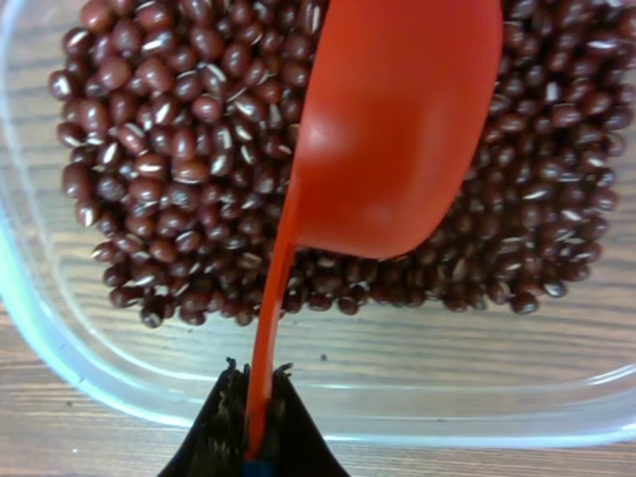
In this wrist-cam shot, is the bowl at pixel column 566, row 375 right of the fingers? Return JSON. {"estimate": true}
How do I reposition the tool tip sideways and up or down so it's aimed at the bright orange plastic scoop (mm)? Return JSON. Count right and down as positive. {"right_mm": 27, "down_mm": -61}
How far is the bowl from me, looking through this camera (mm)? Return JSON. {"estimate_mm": 181}
